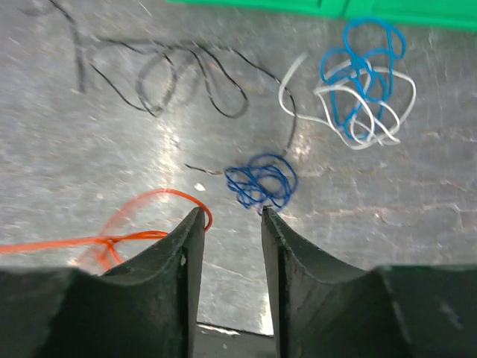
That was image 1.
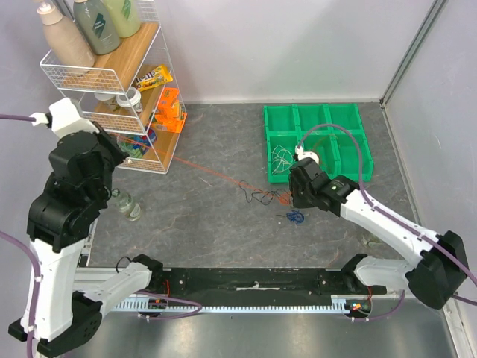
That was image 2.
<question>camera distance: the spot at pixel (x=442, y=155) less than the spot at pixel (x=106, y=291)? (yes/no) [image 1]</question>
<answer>no</answer>
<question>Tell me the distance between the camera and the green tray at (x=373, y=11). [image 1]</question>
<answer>18.0 cm</answer>
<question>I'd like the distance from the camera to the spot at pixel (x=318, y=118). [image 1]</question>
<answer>23.5 cm</answer>
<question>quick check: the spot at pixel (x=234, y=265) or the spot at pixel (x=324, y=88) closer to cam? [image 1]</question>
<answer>the spot at pixel (x=324, y=88)</answer>
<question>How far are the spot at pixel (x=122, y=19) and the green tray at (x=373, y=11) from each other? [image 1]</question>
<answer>18.4 cm</answer>
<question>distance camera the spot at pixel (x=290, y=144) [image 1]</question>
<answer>24.3 cm</answer>
